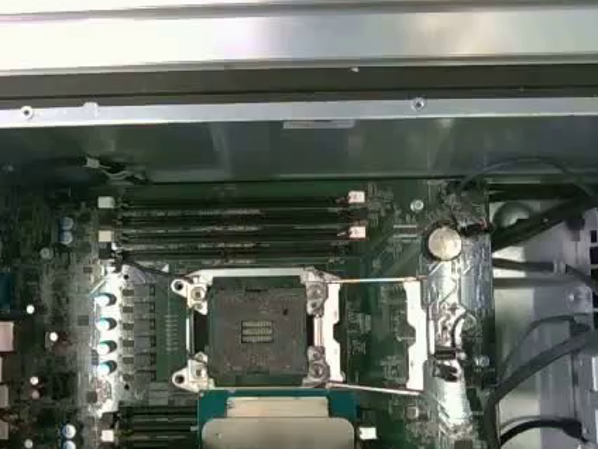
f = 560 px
Q: How far does the camera sit from the surface at x=106, y=271? Use a full sentence.
A: The camera sees the surface at x=106, y=271 at a depth of 330 mm.
Q: Depth-wise, the surface at x=143, y=311 or the surface at x=257, y=27: which comes first? Use a full sentence.
A: In this photo, of the surface at x=143, y=311 and the surface at x=257, y=27, the one closer to the camera is the surface at x=143, y=311.
Q: I'd like the distance from the camera to the surface at x=499, y=340. Use a full sentence.
A: The distance from the camera to the surface at x=499, y=340 is 358 mm.
Q: How far is the surface at x=487, y=438 from me, looking through this camera? Use a full sentence.
A: Seen from the camera, the surface at x=487, y=438 lies at a depth of 333 mm.
Q: What's the distance from my viewpoint to the surface at x=160, y=67? Use a full sentence.
A: In this image, the depth of the surface at x=160, y=67 is roughly 374 mm.
Q: What's the range from the camera to the surface at x=593, y=36? Use a full sentence.
A: The image puts the surface at x=593, y=36 at a depth of 391 mm.
Q: how far apart the surface at x=160, y=67 and the surface at x=487, y=438
Use a full sentence.
A: Measured point to point, the surface at x=160, y=67 and the surface at x=487, y=438 are 310 mm apart.
Q: What's the spatial distance between the surface at x=593, y=36 and the surface at x=106, y=271? Use a full sentence.
A: The direct distance between the surface at x=593, y=36 and the surface at x=106, y=271 works out to 350 mm.
